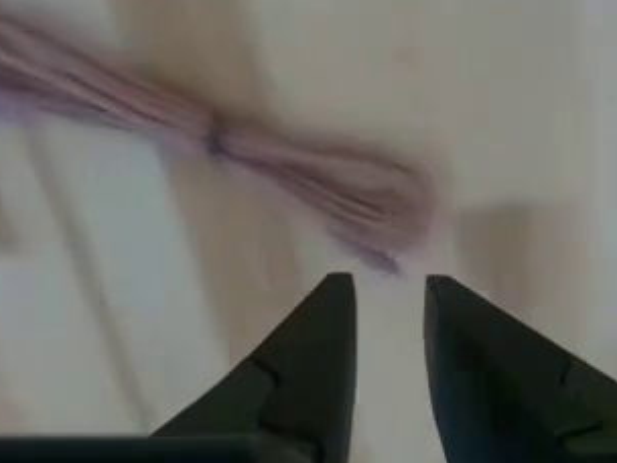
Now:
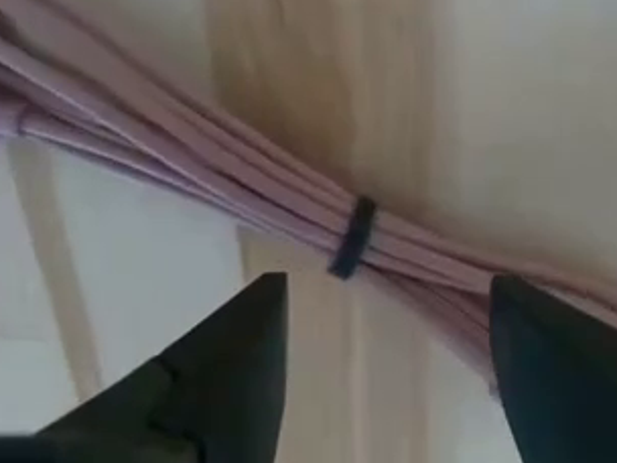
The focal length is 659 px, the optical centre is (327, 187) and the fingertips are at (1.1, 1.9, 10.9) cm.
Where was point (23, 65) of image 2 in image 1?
[31, 71]
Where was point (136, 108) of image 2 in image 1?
[93, 85]
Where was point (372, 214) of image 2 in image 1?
[223, 124]
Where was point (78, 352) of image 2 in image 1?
[74, 240]
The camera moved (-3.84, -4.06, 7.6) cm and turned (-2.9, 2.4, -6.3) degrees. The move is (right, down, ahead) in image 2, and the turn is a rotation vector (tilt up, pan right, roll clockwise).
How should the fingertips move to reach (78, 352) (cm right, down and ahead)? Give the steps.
Match in image 1: (74, 240)
Lens distortion: small
Without the rotation = (74, 240) rotated by (2.9, -2.4, 6.3) degrees = (40, 177)
Shift in y = 177 − 352 = -175 px
Pixels from centre = 177 − 187 = -10 px
Depth = (focal length × move down − pixels from centre × move ahead) / shift = (659 × (-4.06) − (-10) × 7.6) / (-175) = (-2675.54 − (-76)) / (-175) = -2599.54 / (-175) = 14.9 cm
Right of the camera = (x − centre x) × depth / focal length = (78 − 327) × 14.9 / 659 = -5.6 cm
Down from the camera = (y − centre y) × depth / focal length = (352 − 187) × 14.9 / 659 = 3.7 cm
From the fingertips = (right, down, depth) − fingertips = (-5.6, 3.7, 14.9) − (1.1, 1.9, 10.9) = (-6.7, 1.8, 4.0) cm
Between the fingers? no
